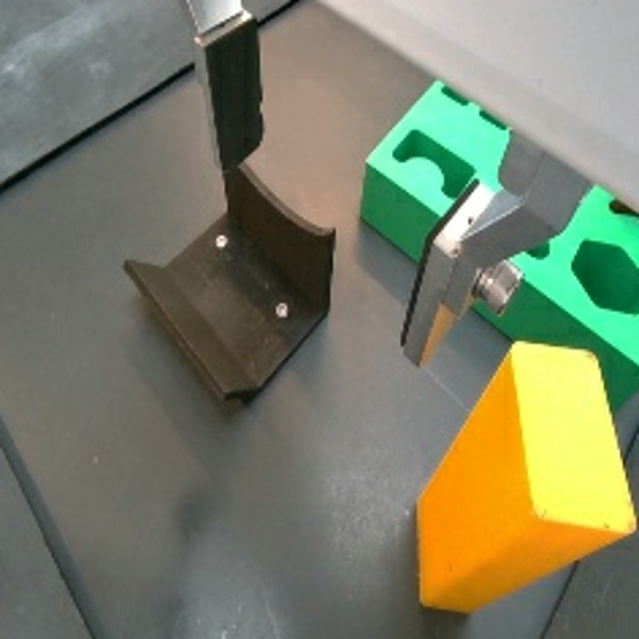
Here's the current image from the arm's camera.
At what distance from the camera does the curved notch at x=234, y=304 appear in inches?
13.3 in
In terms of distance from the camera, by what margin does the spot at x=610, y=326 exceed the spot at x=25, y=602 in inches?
2.5 in
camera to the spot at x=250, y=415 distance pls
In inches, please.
12.0 in
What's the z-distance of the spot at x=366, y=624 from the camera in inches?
10.0 in
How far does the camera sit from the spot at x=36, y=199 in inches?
15.2 in
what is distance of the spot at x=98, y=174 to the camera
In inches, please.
15.9 in
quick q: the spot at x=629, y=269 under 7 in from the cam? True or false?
False
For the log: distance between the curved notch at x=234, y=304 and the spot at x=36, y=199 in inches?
8.7 in
